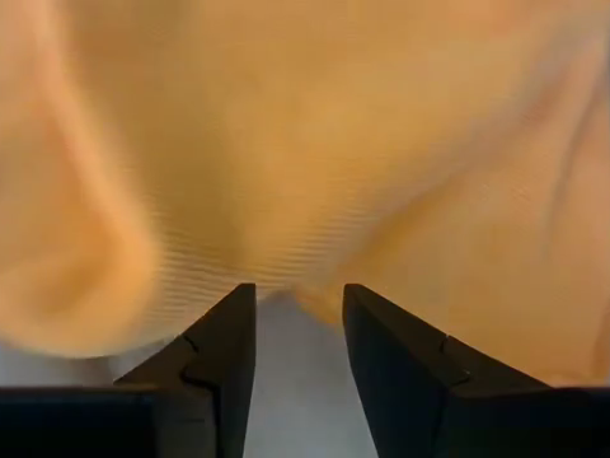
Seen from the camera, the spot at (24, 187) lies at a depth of 0.125 m.
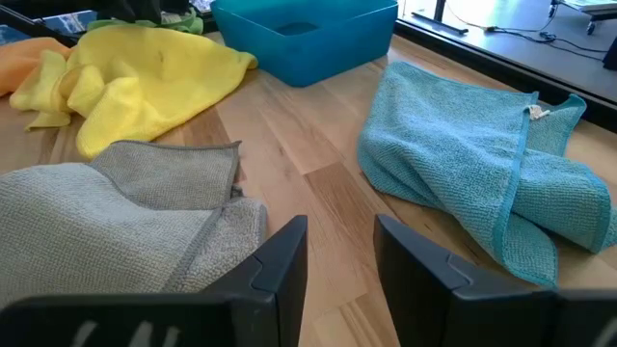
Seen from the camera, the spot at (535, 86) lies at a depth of 0.336 m.
